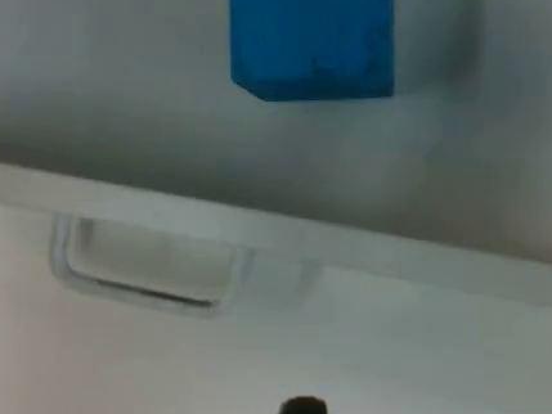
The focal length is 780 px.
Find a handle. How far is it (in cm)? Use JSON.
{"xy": [148, 279], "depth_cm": 29.6}
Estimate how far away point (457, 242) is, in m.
0.288
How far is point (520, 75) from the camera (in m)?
0.292
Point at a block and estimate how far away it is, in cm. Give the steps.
Pixel: (312, 3)
Edge pixels: (229, 6), (393, 6)
Size in pixels = 393 - 229 = 164 px
Actual size ≈ 5.0 cm
Depth = focal length * actual size / size in pixels = 780 * 5.0 / 164 = 23.8 cm
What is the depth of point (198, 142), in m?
0.299
